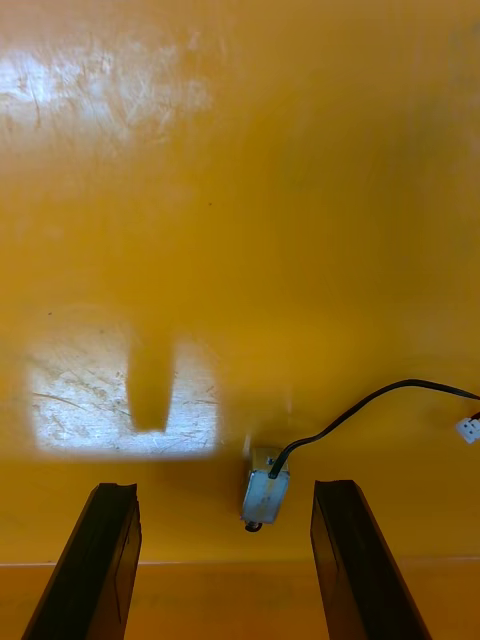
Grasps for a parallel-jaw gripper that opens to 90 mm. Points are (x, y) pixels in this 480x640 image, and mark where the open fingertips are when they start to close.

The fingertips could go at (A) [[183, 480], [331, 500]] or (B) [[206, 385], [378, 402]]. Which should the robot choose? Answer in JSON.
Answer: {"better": "A", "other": "misses"}

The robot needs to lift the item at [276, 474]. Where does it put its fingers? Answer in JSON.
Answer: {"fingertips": [[208, 468], [320, 479]]}

